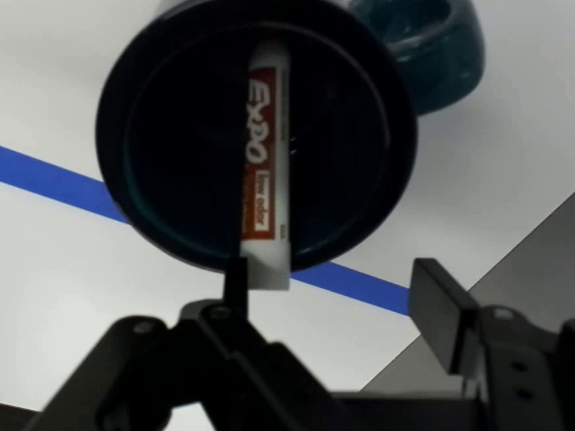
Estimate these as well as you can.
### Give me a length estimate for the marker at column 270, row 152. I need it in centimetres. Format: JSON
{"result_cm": 9}

